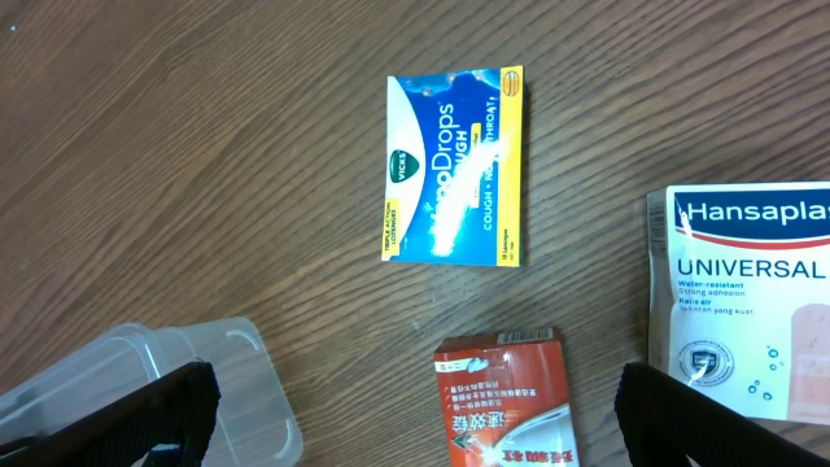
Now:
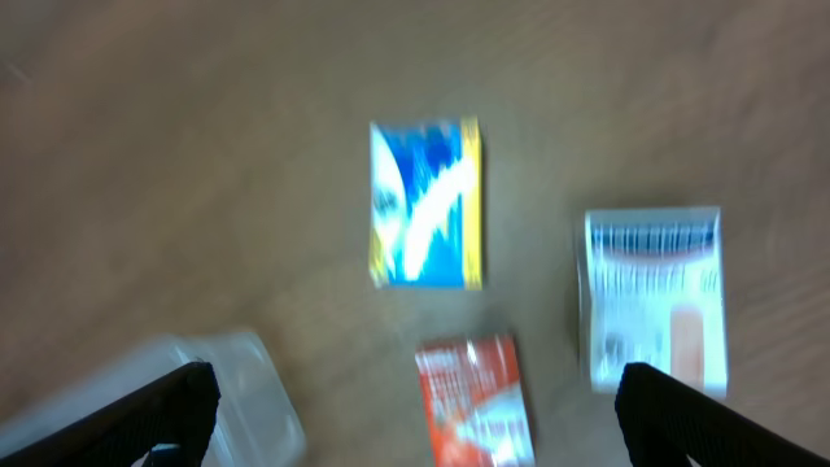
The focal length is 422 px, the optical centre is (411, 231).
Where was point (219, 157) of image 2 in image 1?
[215, 115]
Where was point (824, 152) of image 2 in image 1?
out of view
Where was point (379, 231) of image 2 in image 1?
[393, 201]
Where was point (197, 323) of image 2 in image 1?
[190, 305]
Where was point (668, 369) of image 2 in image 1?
[784, 392]
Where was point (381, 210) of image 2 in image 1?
[396, 176]
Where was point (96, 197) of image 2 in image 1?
[87, 162]
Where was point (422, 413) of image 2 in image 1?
[441, 423]
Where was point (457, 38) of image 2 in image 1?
out of view
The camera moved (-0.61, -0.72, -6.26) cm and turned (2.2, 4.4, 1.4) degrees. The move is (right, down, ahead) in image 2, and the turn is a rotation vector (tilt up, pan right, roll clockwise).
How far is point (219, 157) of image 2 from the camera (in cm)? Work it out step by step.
Match in image 1: (215, 115)
Lens distortion: small
Corrected for the turn = (215, 115) rotated by (-2.2, -4.4, -1.4) degrees = (174, 133)
Parallax in x = 174 - 219 = -45 px
Pixels from centre = 174 - 411 = -237 px
Depth = (focal length · move right - pixels from centre · move ahead) / parallax = (422 · (-0.61) - (-237) · (-6.26)) / (-45) = (-257.42 - 1483.62) / (-45) = -1741.04 / (-45) = 38.7 cm
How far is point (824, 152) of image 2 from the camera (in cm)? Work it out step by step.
Match in image 1: out of view, so can't triangulate
Depth ≈ 27.4 cm
